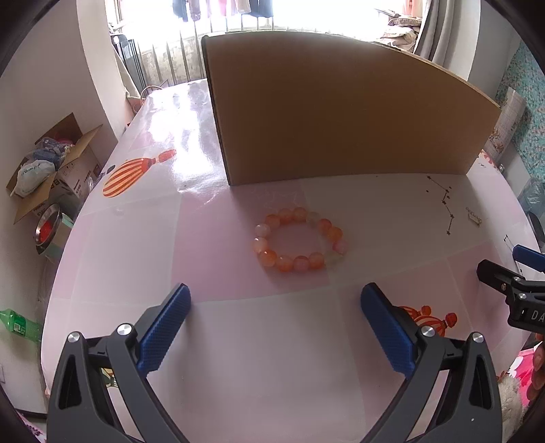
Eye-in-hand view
[INFO] the spot at [133, 118] camera distance: 0.84 m.
[INFO] the spot at [408, 132] camera range: 0.13 m.
[INFO] the spot at [342, 243] distance from viewpoint: 0.13 m.
[INFO] farther item, the spot at [401, 147] vs the spot at [369, 274]: The spot at [401, 147].
